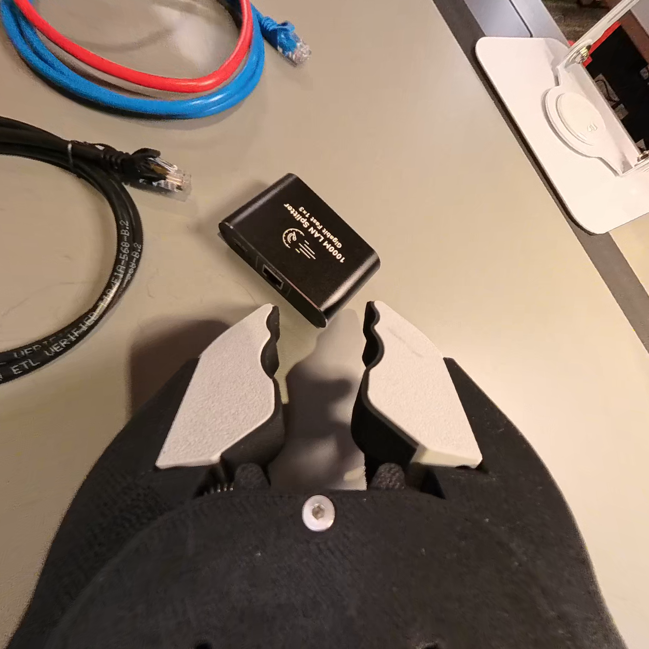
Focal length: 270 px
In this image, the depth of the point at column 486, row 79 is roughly 0.265 m.
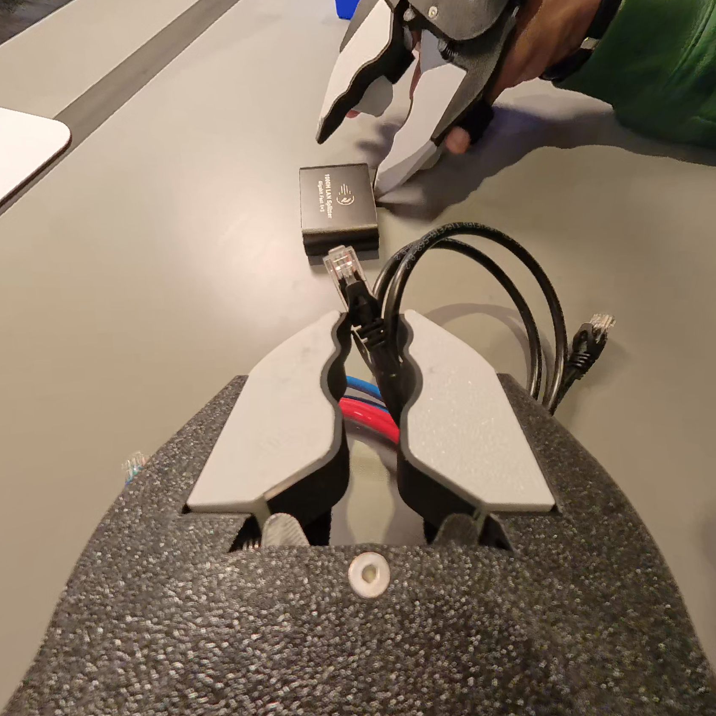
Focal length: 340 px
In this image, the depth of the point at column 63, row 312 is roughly 0.226 m.
